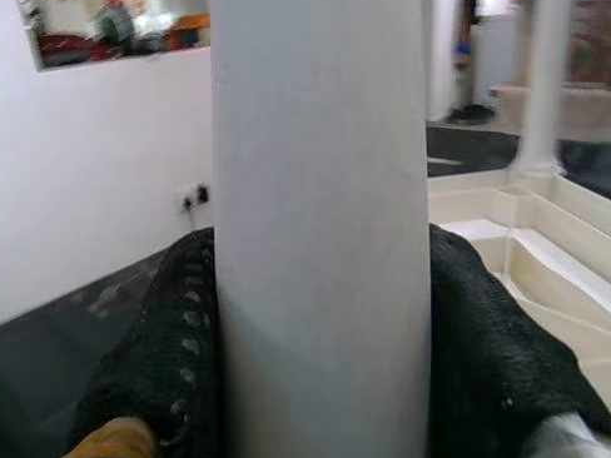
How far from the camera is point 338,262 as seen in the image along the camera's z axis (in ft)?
0.209

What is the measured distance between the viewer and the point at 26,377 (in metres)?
0.330

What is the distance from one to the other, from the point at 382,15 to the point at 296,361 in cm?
4.5

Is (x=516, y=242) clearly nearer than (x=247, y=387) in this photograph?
No

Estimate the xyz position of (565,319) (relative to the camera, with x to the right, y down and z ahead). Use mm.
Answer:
(164, 58, 329)

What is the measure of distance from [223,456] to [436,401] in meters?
0.031

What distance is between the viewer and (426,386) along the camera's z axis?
0.070m

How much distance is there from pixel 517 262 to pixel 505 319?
0.384 meters

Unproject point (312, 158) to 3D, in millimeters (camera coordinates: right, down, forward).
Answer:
(1, -9, 63)

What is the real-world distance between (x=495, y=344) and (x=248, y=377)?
32 mm

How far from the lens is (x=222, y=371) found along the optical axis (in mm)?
70

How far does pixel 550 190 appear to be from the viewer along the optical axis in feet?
1.795

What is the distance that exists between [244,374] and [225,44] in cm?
4.5

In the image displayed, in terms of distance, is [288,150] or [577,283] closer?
[288,150]

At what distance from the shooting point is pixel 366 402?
0.065 meters

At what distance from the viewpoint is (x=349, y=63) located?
0.063m

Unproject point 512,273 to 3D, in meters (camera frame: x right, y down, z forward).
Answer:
(0.167, 0.036, 0.418)

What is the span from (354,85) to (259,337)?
0.113 ft

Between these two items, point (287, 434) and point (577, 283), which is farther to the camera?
point (577, 283)

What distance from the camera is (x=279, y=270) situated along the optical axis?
0.212ft

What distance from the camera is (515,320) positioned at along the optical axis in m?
0.065
